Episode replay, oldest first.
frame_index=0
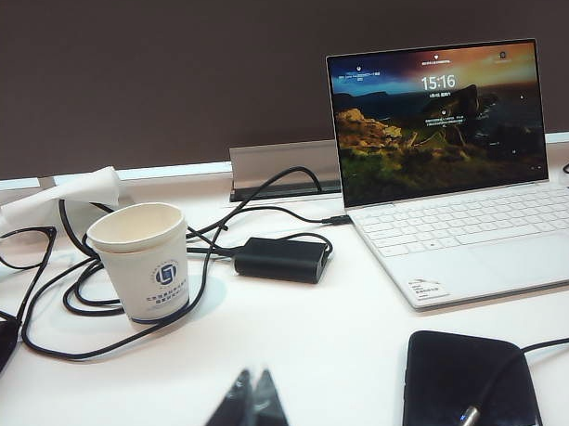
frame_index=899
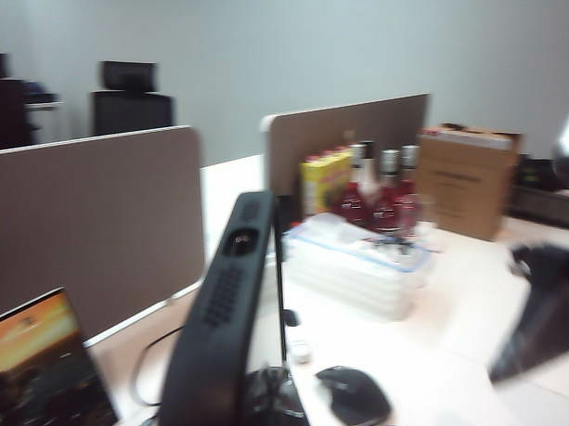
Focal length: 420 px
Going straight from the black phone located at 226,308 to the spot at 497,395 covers 71.1 centimeters.
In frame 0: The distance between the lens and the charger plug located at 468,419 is 24.7 centimeters.
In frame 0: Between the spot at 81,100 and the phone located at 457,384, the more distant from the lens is the spot at 81,100.
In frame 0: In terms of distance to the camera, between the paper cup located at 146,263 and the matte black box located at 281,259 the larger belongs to the matte black box.
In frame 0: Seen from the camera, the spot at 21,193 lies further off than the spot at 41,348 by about 35.8 centimeters.
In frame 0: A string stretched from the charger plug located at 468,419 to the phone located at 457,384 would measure 3.3 centimeters.
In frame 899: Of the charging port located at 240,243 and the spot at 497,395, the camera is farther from the spot at 497,395.
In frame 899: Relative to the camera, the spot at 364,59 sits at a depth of 216.6 centimeters.
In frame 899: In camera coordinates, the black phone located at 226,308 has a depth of 7.1 centimeters.
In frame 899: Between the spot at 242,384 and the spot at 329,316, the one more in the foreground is the spot at 242,384.
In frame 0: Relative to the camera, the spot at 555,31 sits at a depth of 65.7 centimeters.
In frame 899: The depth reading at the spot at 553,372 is 68.9 centimeters.
